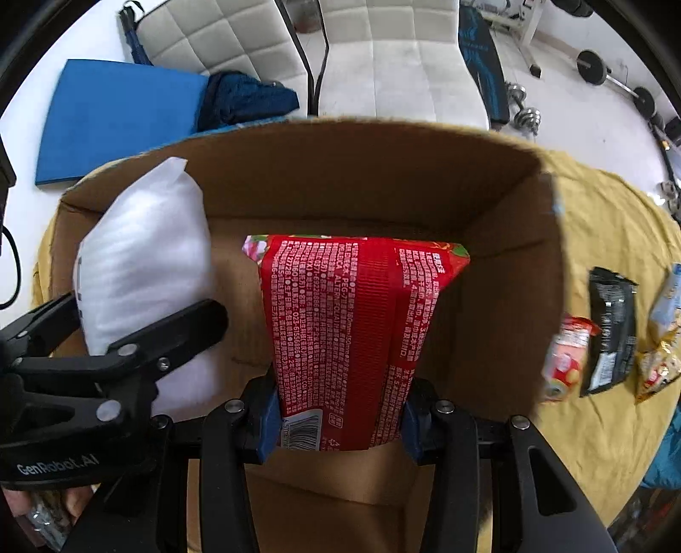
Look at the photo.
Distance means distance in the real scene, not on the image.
dist the spot at pixel x=284, y=331 to the spot at pixel x=238, y=104: 0.652 m.
dist the spot at pixel x=353, y=303 to the spot at pixel x=396, y=141: 0.054 m.
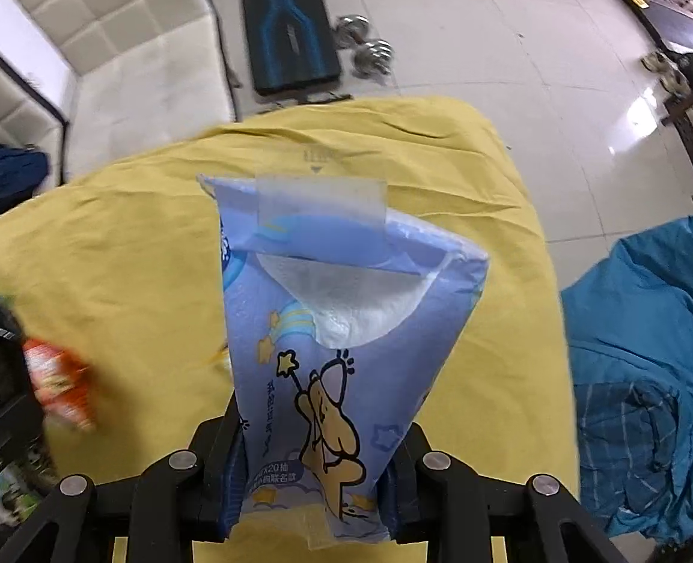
dist the spot at pixel x=534, y=62 to the spot at pixel x=277, y=255: 1.538 m.
dist the spot at pixel x=439, y=167 to the spot at pixel x=100, y=77: 0.897 m.
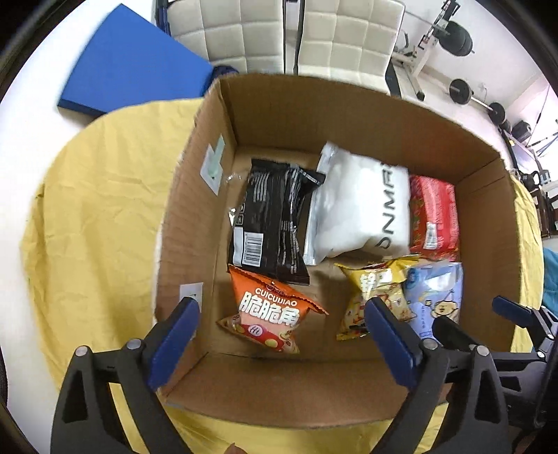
dist the spot at pixel x=206, y=66 to the spot at pixel x=452, y=258: 0.780 m.
dist the spot at pixel x=251, y=93 to the spot at pixel x=243, y=147: 0.080 m.
